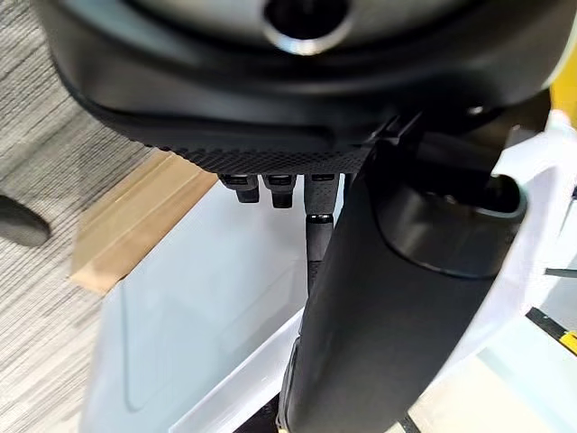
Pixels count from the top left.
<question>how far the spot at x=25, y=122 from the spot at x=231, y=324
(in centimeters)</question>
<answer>I get 46.1 centimeters.</answer>
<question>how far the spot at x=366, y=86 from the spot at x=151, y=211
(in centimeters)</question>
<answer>I get 44.7 centimeters.</answer>
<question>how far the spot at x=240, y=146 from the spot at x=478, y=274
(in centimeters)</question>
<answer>I get 5.5 centimeters.</answer>
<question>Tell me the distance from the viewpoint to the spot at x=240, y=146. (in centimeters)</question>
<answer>It's roughly 6.2 centimeters from the lens.</answer>
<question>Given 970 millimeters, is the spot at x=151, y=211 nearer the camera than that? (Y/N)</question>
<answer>Y.</answer>
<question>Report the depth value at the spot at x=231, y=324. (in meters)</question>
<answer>It's 0.221 meters away.</answer>
